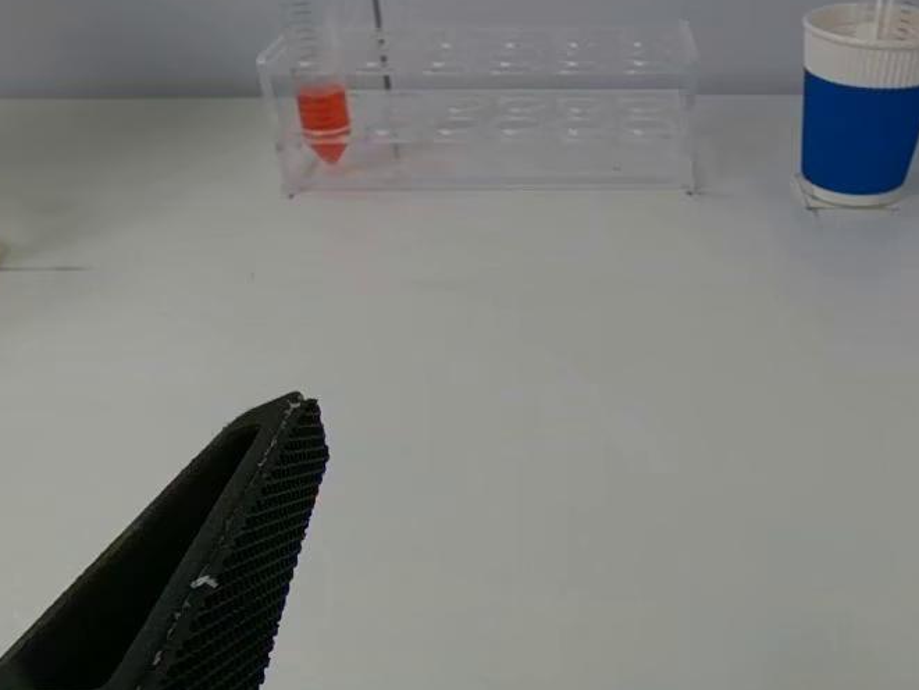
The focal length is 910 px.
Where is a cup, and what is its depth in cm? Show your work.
Location: (871, 75)
Endpoints: (875, 205), (879, 38)
Span in pixels = √((879 − 875)² + (205 − 38)²) = 167 px
Real span ≈ 8.8 cm
Distance from the camera = focal length × real span / span in pixels = 910 × 8.8 / 167 = 48.0 cm
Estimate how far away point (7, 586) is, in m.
0.287
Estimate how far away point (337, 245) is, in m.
0.471
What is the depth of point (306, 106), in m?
0.499
